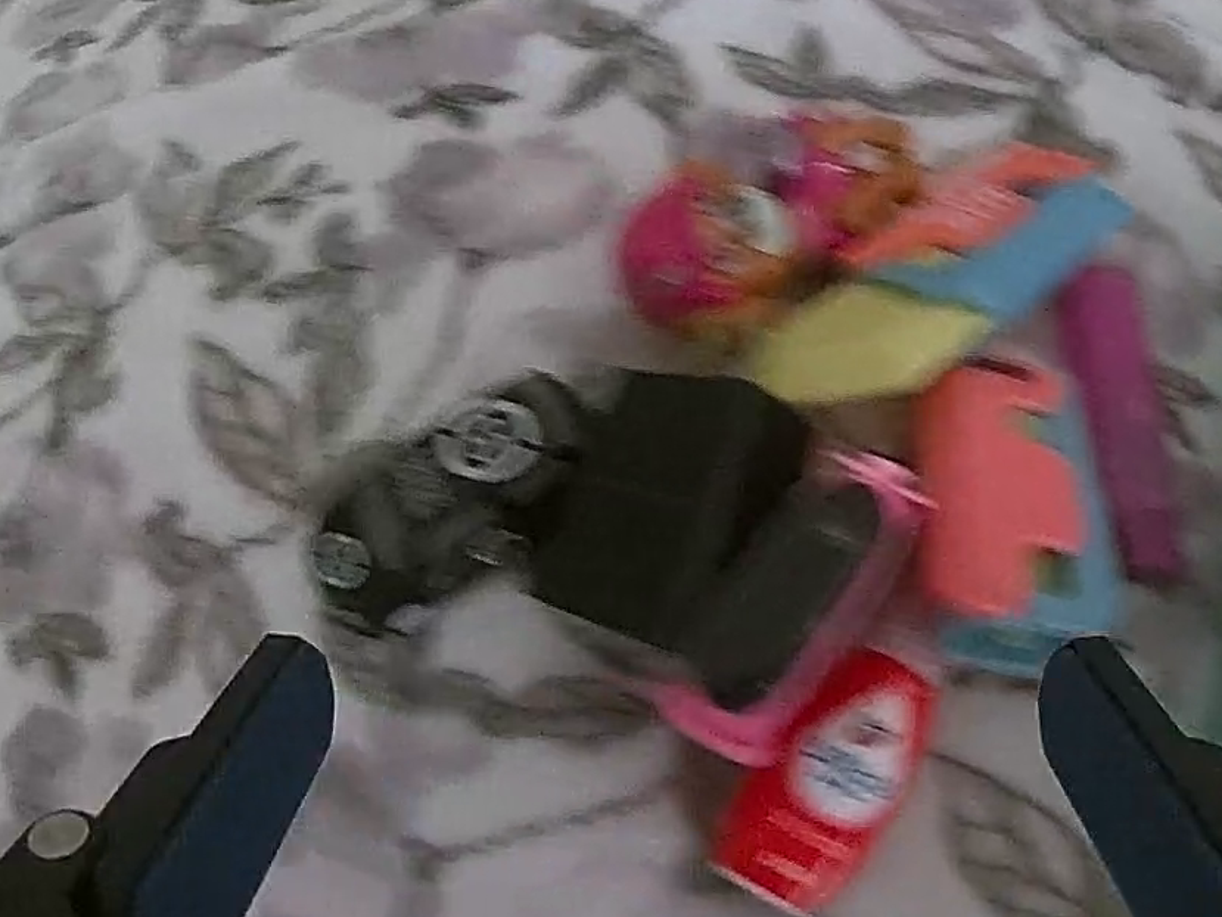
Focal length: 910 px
- What's the distance to the floral bedspread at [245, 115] from the camera position?
1. 5.0 inches
2. 10.2 inches
- 2. 10.2 inches
- Width across the black toy car at [442, 509], please.
1. 2.4 inches
2. 1.3 inches
- 2. 1.3 inches
